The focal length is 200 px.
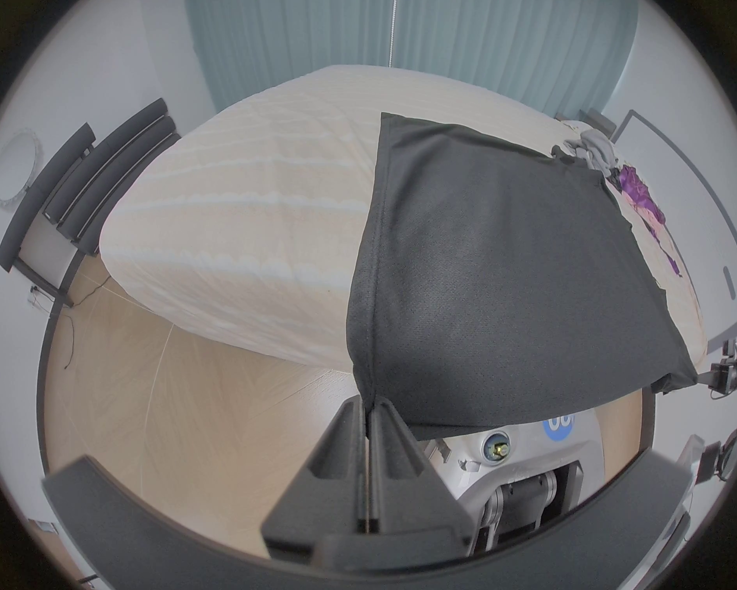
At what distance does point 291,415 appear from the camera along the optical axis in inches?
18.27

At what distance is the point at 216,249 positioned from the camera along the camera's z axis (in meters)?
0.167

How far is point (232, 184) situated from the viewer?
196mm

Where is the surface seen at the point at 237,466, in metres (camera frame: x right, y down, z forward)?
(-0.363, 0.474, 0.391)

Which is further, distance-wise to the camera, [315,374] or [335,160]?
[315,374]

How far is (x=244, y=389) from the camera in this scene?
1.585ft

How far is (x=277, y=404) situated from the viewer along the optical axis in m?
0.473

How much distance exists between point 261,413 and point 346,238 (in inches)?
21.30

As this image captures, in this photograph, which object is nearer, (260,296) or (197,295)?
(260,296)

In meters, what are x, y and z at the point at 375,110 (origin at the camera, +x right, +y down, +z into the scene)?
(0.013, -0.357, 0.311)

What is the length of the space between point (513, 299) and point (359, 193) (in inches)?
6.75

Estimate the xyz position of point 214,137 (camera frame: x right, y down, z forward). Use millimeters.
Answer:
(-299, -306, 271)

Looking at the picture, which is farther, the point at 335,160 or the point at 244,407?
the point at 244,407

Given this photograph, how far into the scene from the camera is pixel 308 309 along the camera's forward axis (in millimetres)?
183

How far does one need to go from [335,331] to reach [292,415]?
1.344 ft

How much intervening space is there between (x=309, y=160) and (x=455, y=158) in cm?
17.7

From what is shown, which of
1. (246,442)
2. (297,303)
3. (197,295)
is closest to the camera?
(297,303)

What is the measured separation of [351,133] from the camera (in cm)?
25.5

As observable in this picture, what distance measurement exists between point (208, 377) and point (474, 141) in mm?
826

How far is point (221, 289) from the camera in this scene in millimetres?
185

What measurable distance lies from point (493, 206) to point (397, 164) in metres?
0.109

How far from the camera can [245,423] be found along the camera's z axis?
44.6 centimetres

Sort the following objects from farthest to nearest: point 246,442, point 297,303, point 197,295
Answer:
point 246,442
point 197,295
point 297,303
